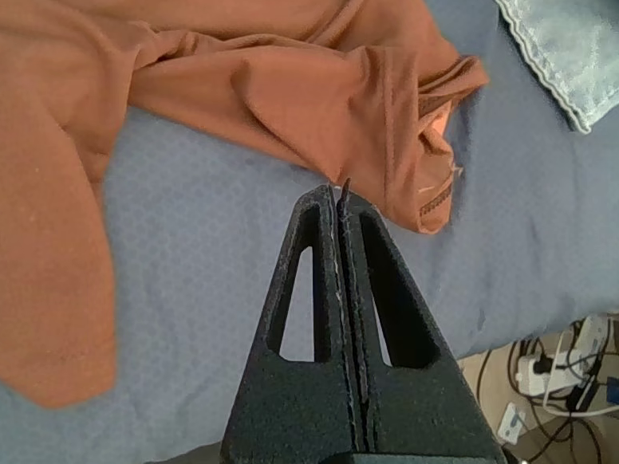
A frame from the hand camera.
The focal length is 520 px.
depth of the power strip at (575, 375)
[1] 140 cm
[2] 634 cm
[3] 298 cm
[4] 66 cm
1
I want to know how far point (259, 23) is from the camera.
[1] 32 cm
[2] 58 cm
1
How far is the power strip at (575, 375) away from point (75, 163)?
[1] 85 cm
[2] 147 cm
2
